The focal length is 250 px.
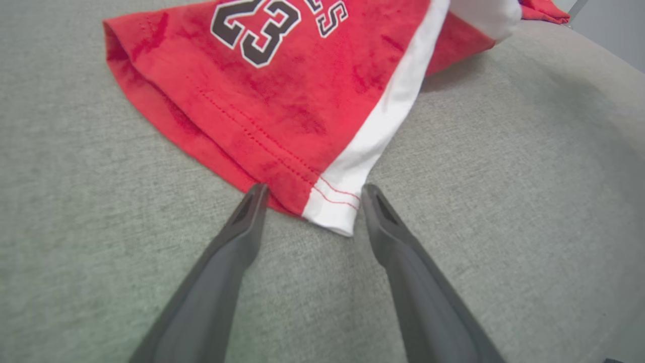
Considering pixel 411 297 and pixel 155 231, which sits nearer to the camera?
pixel 411 297

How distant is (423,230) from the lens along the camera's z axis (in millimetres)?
111

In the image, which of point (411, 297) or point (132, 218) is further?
point (132, 218)

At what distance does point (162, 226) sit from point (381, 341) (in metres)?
0.090

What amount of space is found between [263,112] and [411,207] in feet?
0.268

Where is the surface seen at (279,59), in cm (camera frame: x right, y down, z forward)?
(-1.9, -5.0, 11.0)

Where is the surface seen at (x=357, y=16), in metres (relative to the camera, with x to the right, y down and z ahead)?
(0.017, -0.074, 0.117)

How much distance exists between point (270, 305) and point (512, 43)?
31.3cm

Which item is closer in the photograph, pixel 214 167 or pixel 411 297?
pixel 411 297

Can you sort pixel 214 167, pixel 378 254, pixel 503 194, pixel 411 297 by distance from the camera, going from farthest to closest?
pixel 503 194 → pixel 214 167 → pixel 378 254 → pixel 411 297

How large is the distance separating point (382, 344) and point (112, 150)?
13.3 cm

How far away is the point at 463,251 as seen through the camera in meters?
0.110

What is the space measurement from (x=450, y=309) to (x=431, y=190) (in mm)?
74

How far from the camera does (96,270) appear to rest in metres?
0.080

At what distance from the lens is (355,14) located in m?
0.118

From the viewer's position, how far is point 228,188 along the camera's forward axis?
10.4 centimetres

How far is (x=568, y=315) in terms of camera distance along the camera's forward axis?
103 mm

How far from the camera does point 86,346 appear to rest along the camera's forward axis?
69mm

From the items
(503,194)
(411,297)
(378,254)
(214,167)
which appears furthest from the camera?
(503,194)

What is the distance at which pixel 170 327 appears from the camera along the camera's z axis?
5.3 cm

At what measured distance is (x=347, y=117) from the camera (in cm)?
11.0

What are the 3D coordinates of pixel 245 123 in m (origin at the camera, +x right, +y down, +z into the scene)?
(-0.035, -0.022, 0.111)

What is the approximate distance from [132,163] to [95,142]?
2.1cm
